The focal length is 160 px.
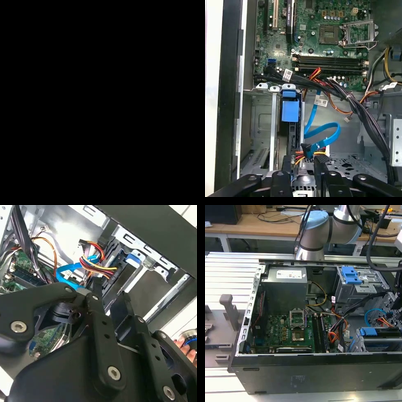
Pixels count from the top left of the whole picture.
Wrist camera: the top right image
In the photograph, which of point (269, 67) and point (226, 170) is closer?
point (226, 170)

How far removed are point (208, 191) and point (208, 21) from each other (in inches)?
15.09

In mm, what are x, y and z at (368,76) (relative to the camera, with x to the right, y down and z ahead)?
(143, -49, 370)

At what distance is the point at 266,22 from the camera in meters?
0.342

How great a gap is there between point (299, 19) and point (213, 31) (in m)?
0.196

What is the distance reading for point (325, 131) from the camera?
37.0cm

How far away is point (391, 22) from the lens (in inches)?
11.73

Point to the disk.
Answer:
(289, 108)

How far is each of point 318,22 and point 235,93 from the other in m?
0.259

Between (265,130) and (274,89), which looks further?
(265,130)

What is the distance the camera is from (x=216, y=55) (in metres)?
0.353

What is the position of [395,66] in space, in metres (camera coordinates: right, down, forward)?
(0.208, -0.073, 0.381)

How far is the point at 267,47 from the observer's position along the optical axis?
13.66 inches

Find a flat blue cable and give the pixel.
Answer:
[332, 138]

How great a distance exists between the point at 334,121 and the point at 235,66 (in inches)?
9.97

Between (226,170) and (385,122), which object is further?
(385,122)

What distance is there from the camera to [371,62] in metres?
0.375

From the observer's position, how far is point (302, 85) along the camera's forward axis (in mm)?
283

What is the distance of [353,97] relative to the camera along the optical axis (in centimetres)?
30.1
